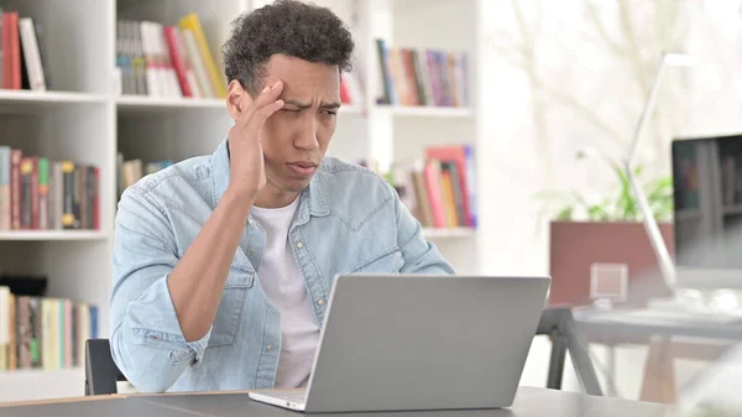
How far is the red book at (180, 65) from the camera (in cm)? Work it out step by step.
Edges: (166, 26), (190, 97)
True size ≈ 23.6 cm
Size in the image = √((190 - 166)² + (97 - 26)²) = 75 px
Focal length ≈ 1060 px
Depth = focal length · true size / size in the image = 1060 · 23.6 / 75 = 333.5 cm
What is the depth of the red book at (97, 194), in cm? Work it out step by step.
Edges: (97, 166), (96, 230)
True size ≈ 19.0 cm
Size in the image = √((97 - 96)² + (230 - 166)²) = 64 px
Depth = focal length · true size / size in the image = 1060 · 19.0 / 64 = 314.7 cm
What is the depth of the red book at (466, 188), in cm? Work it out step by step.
Edges: (463, 144), (465, 226)
True size ≈ 29.2 cm
Size in the image = √((465 - 463)² + (226 - 144)²) = 82 px
Depth = focal length · true size / size in the image = 1060 · 29.2 / 82 = 377.5 cm
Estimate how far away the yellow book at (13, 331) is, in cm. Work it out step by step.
Edges: (13, 293), (12, 370)
True size ≈ 22.2 cm
Size in the image = √((13 - 12)² + (370 - 293)²) = 77 px
Depth = focal length · true size / size in the image = 1060 · 22.2 / 77 = 305.6 cm
